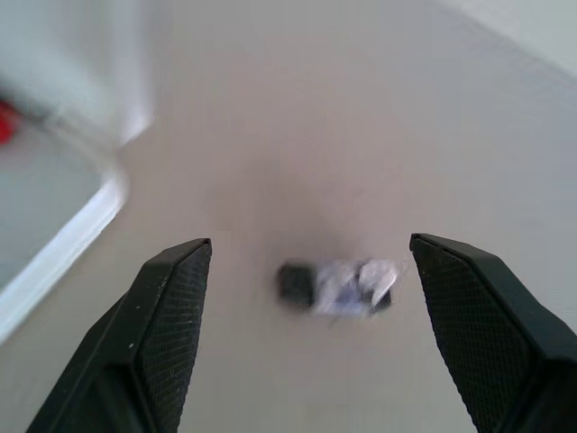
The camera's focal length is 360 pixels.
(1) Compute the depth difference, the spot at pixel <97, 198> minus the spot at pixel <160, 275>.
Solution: ~0.065 meters
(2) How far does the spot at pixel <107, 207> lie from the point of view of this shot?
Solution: ~0.136 meters
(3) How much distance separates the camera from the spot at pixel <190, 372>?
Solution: ~0.081 meters
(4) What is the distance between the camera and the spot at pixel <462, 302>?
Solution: ~0.074 meters
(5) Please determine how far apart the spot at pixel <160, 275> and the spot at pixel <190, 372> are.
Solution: ~0.026 meters
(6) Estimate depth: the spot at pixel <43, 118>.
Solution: ~0.146 meters
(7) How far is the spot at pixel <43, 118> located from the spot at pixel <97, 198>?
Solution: ~0.045 meters
